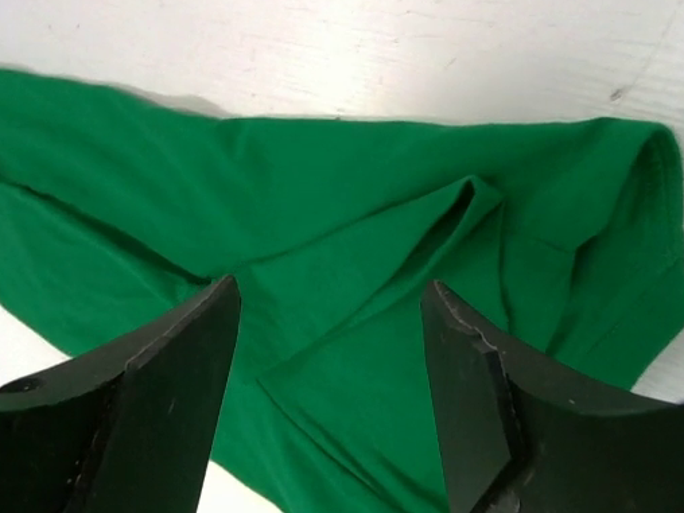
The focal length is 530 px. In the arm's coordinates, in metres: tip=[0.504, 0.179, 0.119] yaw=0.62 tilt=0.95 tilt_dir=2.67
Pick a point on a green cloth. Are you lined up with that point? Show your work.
Green cloth: pixel (96, 203)
Where the gripper would land if lowered vertically: (444, 261)
Offset right in the image ≈ -0.261 m
Offset up in the image ≈ 0.020 m
Image right, in the arm's axes = (cos(yaw), sin(yaw)) = (cos(0.62), sin(0.62)) = (0.814, 0.581)
Image up, in the arm's axes = (-sin(yaw), cos(yaw)) = (-0.581, 0.814)
Move = offset right · image right + offset up · image up = -0.261 · (0.814, 0.581) + 0.020 · (-0.581, 0.814) = (-0.224, -0.135) m
New position = tip + move = (0.504, 0.179) + (-0.224, -0.135) = (0.280, 0.044) m
Distance to move = √((-0.224)² + (-0.135)²) = 0.262 m
Lined up (within 0.02 m)? 0.262 ≥ 0.02, so no
